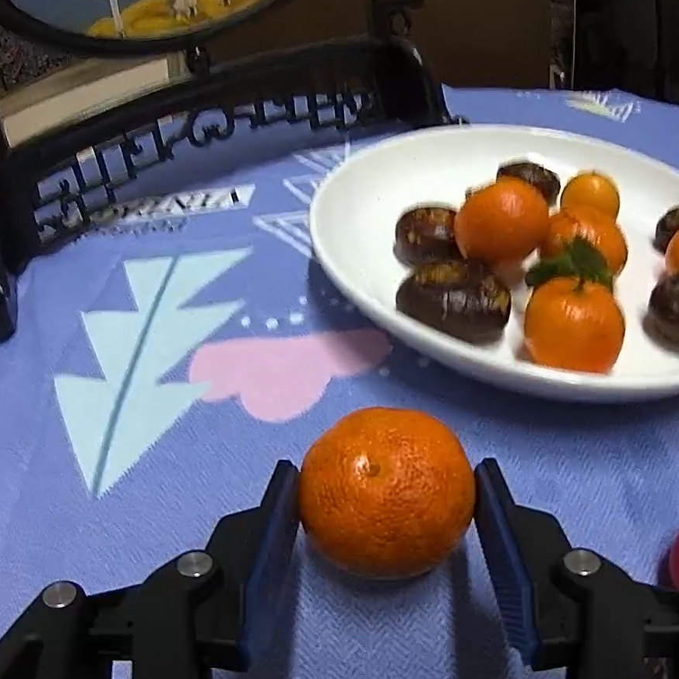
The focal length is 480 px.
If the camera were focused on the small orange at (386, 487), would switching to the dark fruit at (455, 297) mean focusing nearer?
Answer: No
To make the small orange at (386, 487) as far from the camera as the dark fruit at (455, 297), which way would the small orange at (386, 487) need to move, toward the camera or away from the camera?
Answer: Away from the camera
